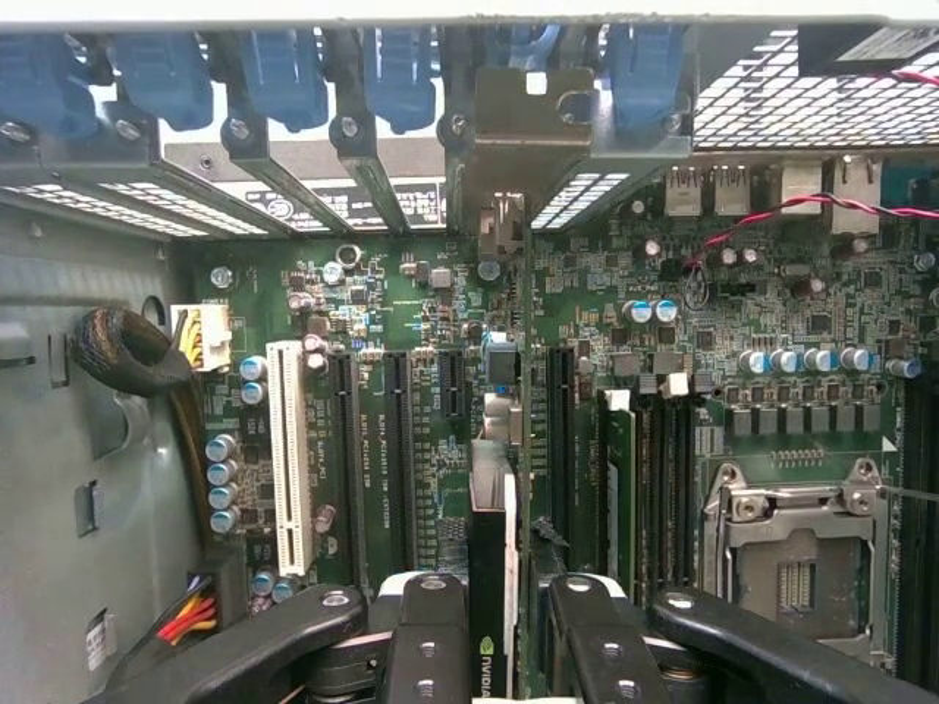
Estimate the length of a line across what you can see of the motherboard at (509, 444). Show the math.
Real size ≈ 27.3 cm
Endpoints: (208, 464), (905, 418)
Size in the image = √((905 − 208)² + (464 − 418)²) = 699 px
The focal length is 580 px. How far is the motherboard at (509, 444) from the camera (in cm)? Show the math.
Depth = focal length × real size / size in the image = 580 × 27.3 / 699 = 22.7 cm
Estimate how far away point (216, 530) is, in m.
0.215
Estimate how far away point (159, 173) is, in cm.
11.5
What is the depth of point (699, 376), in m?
0.205
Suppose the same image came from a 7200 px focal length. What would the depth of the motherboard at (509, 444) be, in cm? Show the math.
Depth = focal length × real size / size in the image = 7200 × 27.3 / 699 = 281.2 cm
